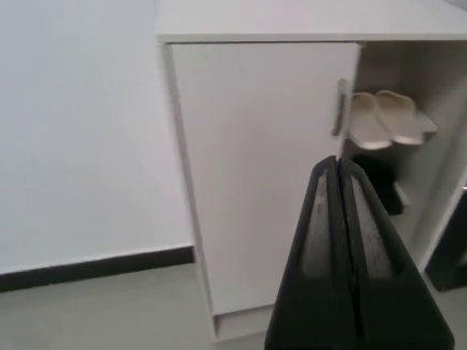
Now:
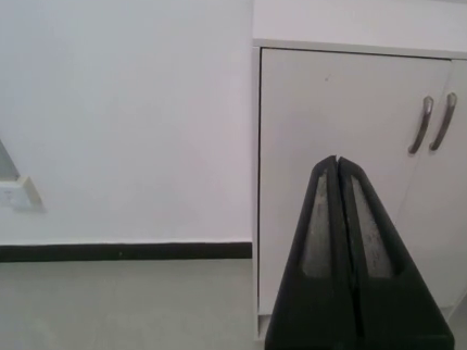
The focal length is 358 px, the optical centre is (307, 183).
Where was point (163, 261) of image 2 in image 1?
[110, 276]
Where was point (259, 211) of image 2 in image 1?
[194, 209]
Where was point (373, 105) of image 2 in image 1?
[290, 92]
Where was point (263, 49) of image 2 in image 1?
[171, 45]
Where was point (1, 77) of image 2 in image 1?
out of view
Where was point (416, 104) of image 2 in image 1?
[331, 88]
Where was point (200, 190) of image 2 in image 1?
[138, 198]
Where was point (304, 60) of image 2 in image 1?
[214, 53]
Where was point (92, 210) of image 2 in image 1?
[22, 233]
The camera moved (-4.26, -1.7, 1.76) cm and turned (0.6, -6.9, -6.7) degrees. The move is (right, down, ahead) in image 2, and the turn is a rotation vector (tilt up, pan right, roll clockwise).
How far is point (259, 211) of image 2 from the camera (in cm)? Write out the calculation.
Match in image 1: (194, 209)
Lens distortion: small
With the camera's turn undone = (194, 209) rotated by (-0.6, 6.9, 6.7) degrees = (237, 201)
Disparity in x = 237 - 259 = -22 px
Pixels from centre = 237 - 307 = -70 px
Depth = (focal length · move right - pixels from centre · move ahead) / disparity = (358 · (-4.26) - (-70) · 1.76) / (-22) = (-1525.08 - (-123.2)) / (-22) = -1401.88 / (-22) = 63.7 cm
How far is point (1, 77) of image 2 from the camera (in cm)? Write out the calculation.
Match in image 1: out of view, so can't triangulate
Depth by eye ≈ 75.8 cm
